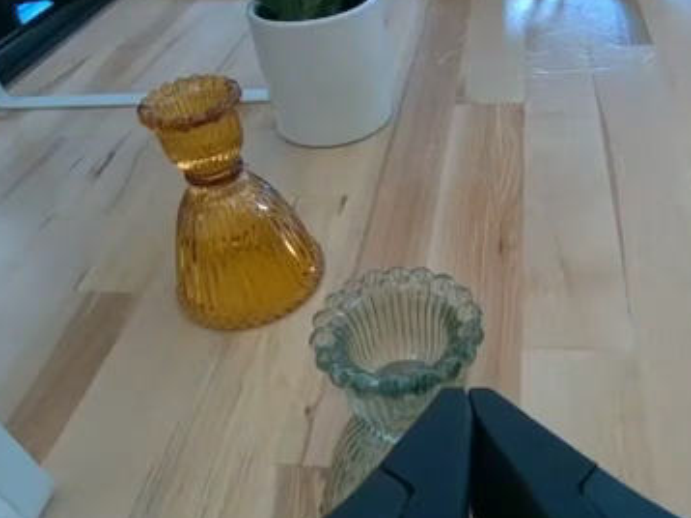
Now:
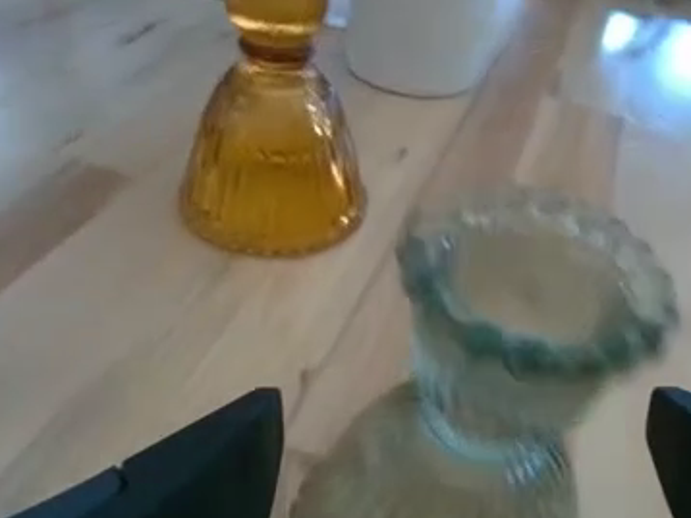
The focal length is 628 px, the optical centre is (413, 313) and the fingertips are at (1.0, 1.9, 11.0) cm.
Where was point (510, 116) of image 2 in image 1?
[427, 136]
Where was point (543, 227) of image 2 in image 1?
[398, 291]
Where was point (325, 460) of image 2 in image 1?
[329, 470]
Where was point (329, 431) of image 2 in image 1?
[334, 447]
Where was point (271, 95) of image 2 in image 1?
[220, 204]
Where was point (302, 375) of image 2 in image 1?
[306, 412]
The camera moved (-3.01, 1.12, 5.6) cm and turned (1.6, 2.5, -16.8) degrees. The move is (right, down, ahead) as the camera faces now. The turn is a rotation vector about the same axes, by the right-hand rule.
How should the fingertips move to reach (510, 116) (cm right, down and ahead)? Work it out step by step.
In image 1: (427, 136)
Lens distortion: small
With the camera's turn undone = (427, 136) rotated by (-1.6, -2.5, 16.8) degrees = (448, 162)
Shift in x = 448 - 510 = -62 px
Pixels from centre = 448 - 413 = 35 px
Depth = (focal length * move right - pixels from centre * move ahead) / shift = (628 * (-3.01) - 35 * 5.6) / (-62) = (-1890.28 - 196) / (-62) = -2086.28 / (-62) = 33.6 cm
Right of the camera = (x - centre x) * depth / focal length = (510 - 413) * 33.6 / 628 = 5.2 cm
Down from the camera = (y - centre y) * depth / focal length = (116 - 313) * 33.6 / 628 = -10.5 cm
Offset = (right, down, depth) - fingertips = (5.2, -10.5, 33.6) - (1.0, 1.9, 11.0) = (4.2, -12.4, 22.6) cm
Is that point where the fingertips would close? no
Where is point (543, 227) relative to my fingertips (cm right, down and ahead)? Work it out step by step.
In image 1: (398, 291)
Lens distortion: small
With the camera's turn undone = (398, 291) rotated by (-1.6, -2.5, 16.8) degrees = (375, 301)
Shift in x = 375 - 543 = -168 px
Pixels from centre = 375 - 413 = -38 px
Depth = (focal length * move right - pixels from centre * move ahead) / shift = (628 * (-3.01) - (-38) * 5.6) / (-168) = (-1890.28 - (-212.8)) / (-168) = -1677.48 / (-168) = 10.0 cm
Right of the camera = (x - centre x) * depth / focal length = (543 - 413) * 10.0 / 628 = 2.1 cm
Down from the camera = (y - centre y) * depth / focal length = (227 - 313) * 10.0 / 628 = -1.4 cm
Offset = (right, down, depth) - fingertips = (2.1, -1.4, 10.0) - (1.0, 1.9, 11.0) = (1.1, -3.3, -1.0) cm
Is that point where the fingertips would close? no
